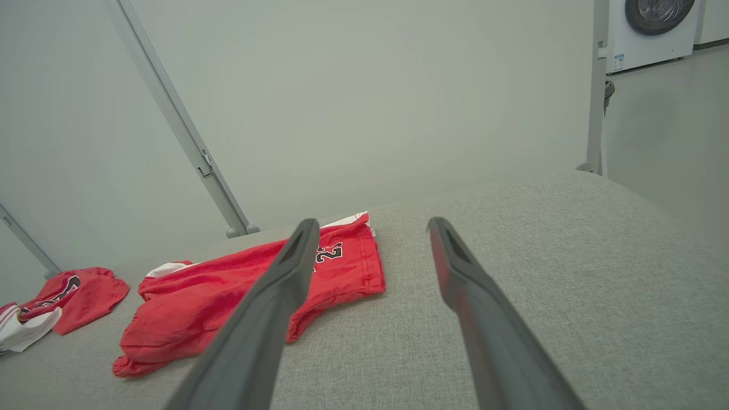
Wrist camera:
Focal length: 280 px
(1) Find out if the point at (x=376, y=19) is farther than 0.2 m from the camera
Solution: yes
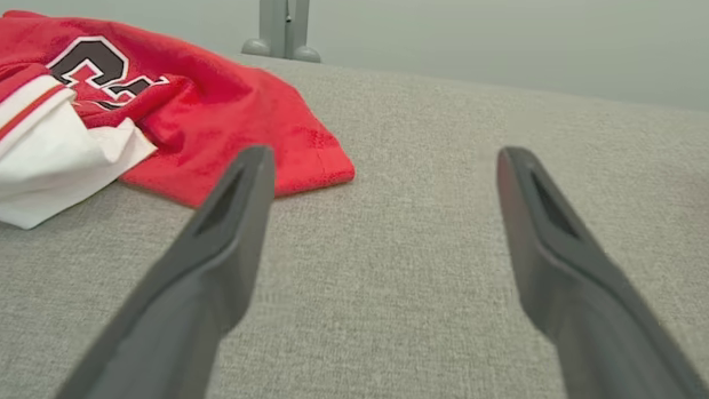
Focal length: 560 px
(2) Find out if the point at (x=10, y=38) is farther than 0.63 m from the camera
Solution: no
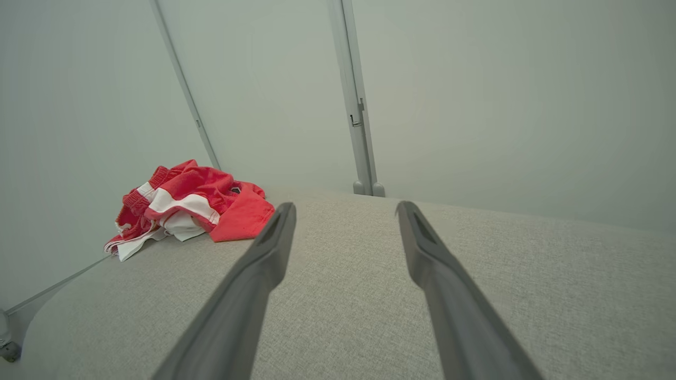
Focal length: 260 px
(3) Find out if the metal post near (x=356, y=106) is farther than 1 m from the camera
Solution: no
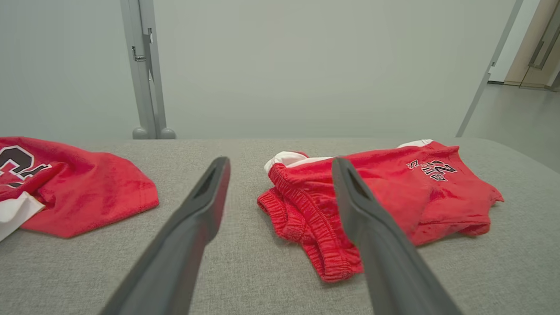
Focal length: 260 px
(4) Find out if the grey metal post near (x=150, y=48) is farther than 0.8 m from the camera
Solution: no
